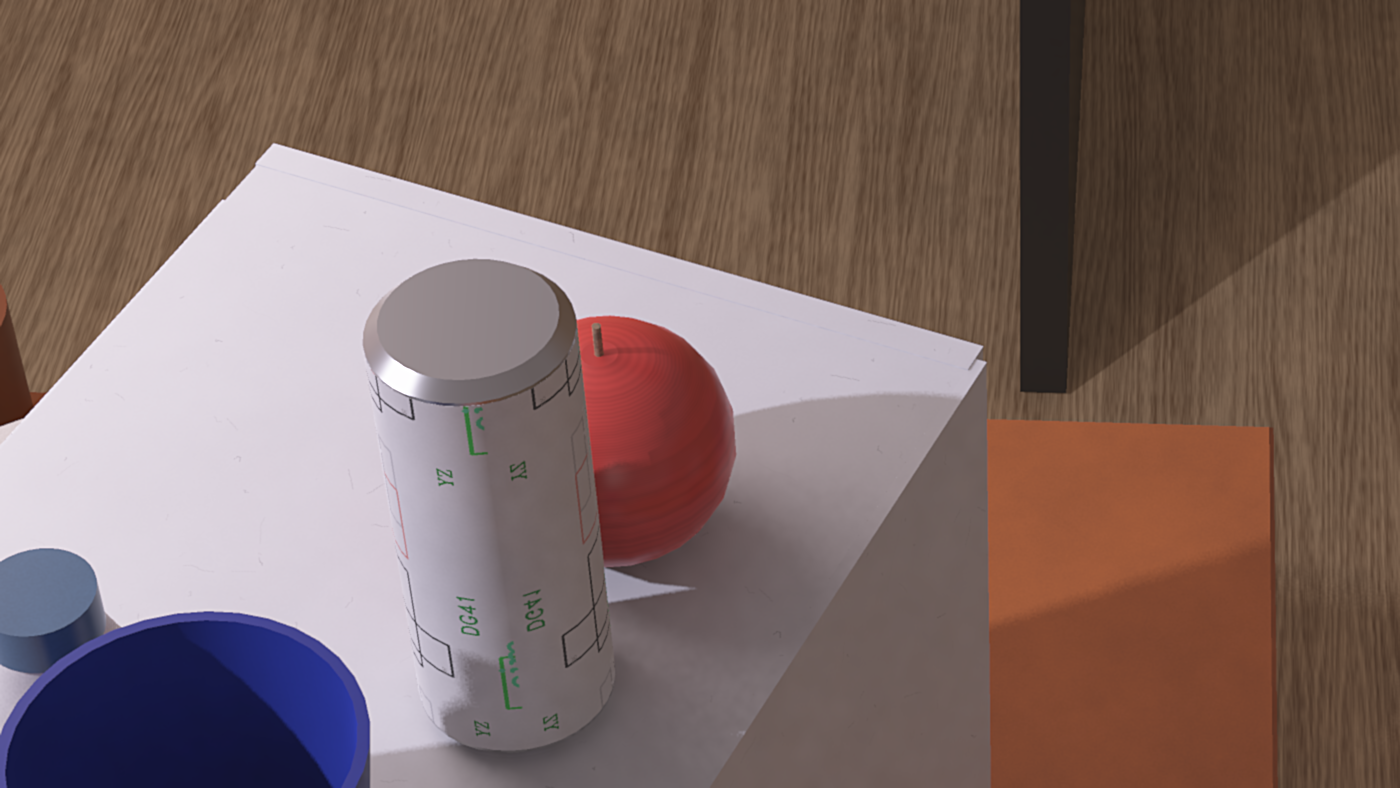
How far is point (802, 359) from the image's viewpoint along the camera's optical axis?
42.83 inches

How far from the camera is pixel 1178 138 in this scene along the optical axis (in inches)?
115.87

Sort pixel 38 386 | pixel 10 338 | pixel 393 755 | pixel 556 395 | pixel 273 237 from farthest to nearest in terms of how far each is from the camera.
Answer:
pixel 38 386
pixel 10 338
pixel 273 237
pixel 393 755
pixel 556 395

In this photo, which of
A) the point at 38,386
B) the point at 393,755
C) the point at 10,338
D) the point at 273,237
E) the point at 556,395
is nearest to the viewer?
the point at 556,395

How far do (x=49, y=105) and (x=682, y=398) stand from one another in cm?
215.1

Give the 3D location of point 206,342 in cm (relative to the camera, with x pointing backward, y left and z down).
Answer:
(-110.9, 14.8, -1.5)

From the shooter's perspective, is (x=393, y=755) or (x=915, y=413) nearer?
(x=393, y=755)

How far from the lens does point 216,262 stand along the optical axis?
1.137 m

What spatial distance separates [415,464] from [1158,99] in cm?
213.3

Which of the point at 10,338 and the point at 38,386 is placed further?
the point at 38,386

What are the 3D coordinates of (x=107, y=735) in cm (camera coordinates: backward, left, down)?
(-88.0, 14.1, 8.1)

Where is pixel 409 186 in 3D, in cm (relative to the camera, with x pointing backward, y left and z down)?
(-115.8, 9.1, -6.5)

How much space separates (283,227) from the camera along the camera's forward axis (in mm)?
1147

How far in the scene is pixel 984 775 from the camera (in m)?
1.199

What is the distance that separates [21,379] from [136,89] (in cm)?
157.6

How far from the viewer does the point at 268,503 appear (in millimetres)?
1056

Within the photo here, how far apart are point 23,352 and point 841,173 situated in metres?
0.656

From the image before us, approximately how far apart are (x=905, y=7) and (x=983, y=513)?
200.6 cm

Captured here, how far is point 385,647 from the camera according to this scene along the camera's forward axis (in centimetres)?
101.2

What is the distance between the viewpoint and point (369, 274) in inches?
44.41

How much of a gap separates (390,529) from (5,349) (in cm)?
50.3

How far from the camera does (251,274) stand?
1.131 meters
